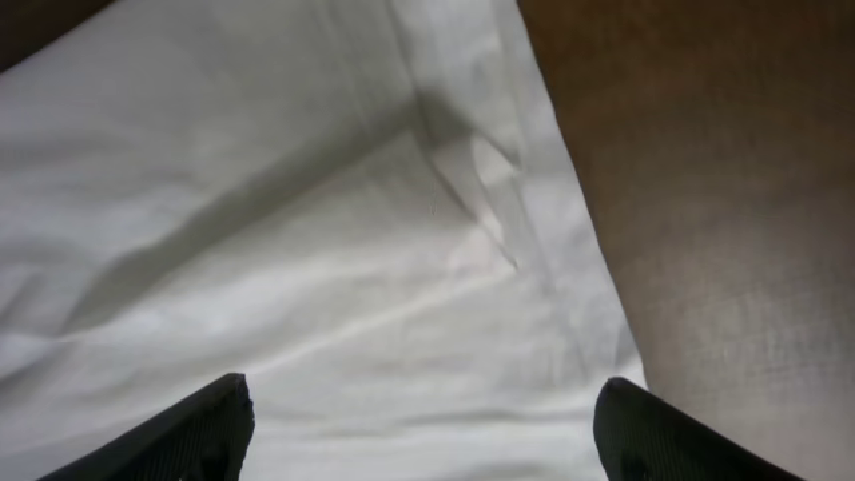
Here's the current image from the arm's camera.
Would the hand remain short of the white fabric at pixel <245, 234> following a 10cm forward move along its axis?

No

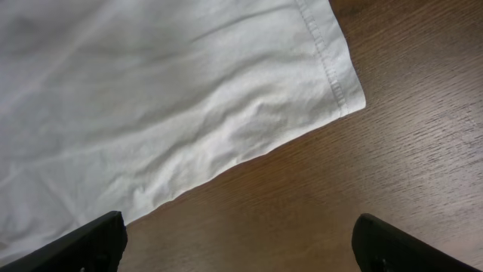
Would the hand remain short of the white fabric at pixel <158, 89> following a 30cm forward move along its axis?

No

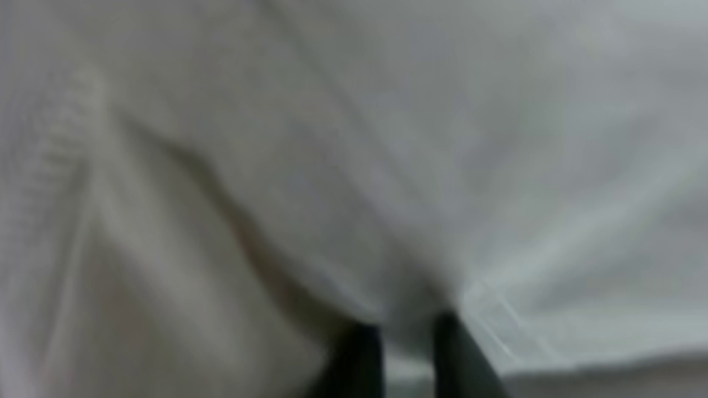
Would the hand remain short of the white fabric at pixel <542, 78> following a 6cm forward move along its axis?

No

